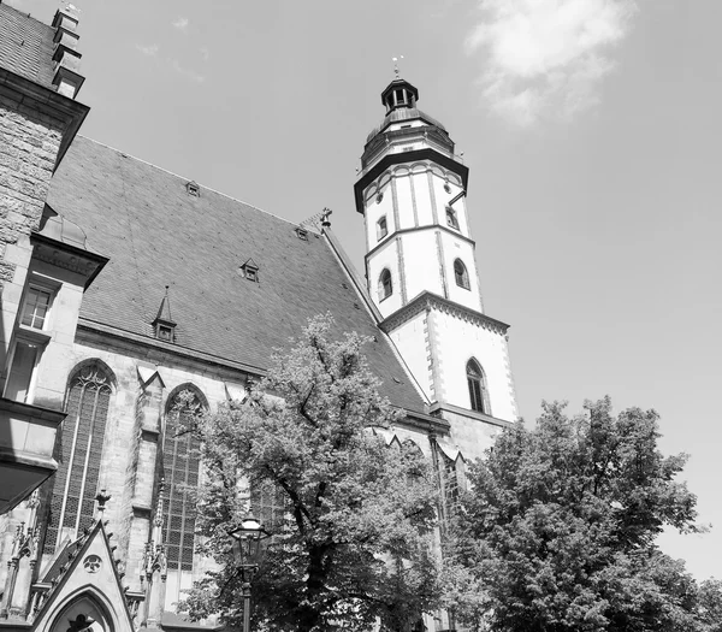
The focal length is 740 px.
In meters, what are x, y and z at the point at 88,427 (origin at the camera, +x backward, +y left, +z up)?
(-16.81, 6.17, -2.53)

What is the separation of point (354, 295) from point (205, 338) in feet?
35.3

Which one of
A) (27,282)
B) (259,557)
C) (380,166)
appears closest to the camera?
(27,282)

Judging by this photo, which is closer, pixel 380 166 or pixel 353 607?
pixel 353 607

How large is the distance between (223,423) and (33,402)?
4.39m

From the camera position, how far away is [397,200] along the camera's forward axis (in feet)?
104

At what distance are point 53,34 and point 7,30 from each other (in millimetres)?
1036

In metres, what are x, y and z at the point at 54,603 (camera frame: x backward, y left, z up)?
(-13.60, 5.61, -5.27)

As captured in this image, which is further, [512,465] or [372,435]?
[512,465]

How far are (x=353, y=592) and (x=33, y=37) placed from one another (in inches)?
446

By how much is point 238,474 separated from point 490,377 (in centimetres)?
1607

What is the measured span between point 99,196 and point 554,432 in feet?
51.6

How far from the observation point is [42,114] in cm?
1098

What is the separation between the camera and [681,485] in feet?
56.2

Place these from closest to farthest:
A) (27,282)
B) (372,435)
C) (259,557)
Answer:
1. (27,282)
2. (259,557)
3. (372,435)

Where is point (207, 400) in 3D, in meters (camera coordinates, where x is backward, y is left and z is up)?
(-18.97, 3.92, -2.15)

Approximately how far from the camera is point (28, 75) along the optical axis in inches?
452

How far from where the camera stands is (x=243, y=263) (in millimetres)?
26625

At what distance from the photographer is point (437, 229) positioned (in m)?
30.4

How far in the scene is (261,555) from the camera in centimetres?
1247

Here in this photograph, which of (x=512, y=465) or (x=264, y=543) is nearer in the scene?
(x=264, y=543)

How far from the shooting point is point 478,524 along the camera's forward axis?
18594 millimetres

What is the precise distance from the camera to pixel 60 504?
51.3 ft
